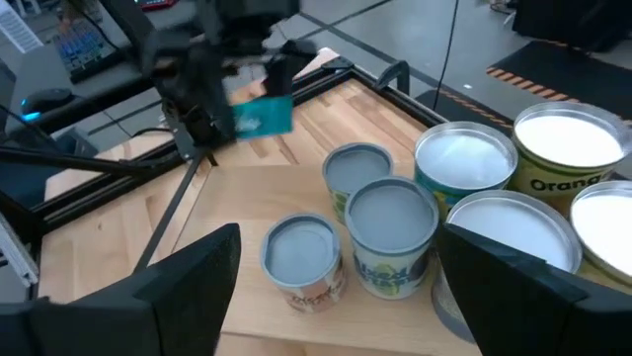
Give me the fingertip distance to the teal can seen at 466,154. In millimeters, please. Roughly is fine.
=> 165 millimeters
